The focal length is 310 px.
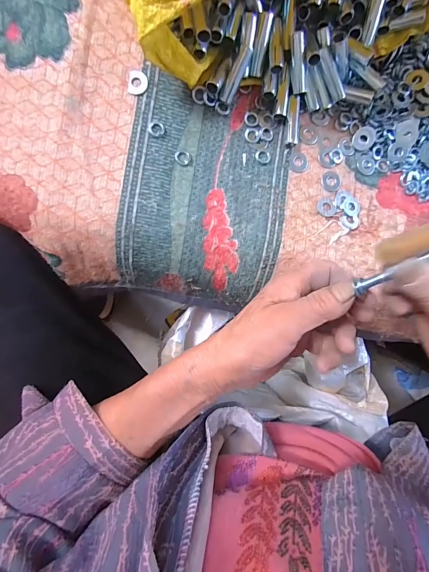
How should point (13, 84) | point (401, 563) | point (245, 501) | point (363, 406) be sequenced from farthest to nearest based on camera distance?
1. point (363, 406)
2. point (13, 84)
3. point (245, 501)
4. point (401, 563)

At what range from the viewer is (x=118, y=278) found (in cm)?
30.8

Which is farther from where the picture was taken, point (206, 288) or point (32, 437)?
point (206, 288)

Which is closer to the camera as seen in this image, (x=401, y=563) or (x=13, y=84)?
(x=401, y=563)

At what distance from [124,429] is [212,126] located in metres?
0.26

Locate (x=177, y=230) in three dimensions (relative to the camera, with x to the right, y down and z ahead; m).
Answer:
(-0.031, -0.047, 0.262)

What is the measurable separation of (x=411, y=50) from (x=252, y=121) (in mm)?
159

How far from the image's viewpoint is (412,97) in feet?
0.92

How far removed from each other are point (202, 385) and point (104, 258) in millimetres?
141

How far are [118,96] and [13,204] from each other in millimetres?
122

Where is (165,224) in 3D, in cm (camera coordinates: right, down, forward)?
(-4.1, -5.2, 26.0)

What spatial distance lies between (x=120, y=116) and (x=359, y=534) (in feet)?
1.16

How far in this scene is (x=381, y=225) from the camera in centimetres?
29.2

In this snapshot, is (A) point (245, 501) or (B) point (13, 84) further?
(B) point (13, 84)

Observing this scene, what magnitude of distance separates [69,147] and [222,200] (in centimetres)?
13.0

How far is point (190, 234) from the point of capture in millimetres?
263

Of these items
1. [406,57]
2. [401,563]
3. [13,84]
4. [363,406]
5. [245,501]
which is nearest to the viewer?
[401,563]

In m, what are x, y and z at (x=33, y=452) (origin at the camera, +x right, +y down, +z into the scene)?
(-0.134, 0.123, 0.227)

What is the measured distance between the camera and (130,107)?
255 mm

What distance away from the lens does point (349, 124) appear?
0.945 feet

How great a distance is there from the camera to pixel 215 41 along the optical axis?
247 mm

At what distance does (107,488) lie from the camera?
0.23 metres

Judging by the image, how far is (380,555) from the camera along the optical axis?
187 mm
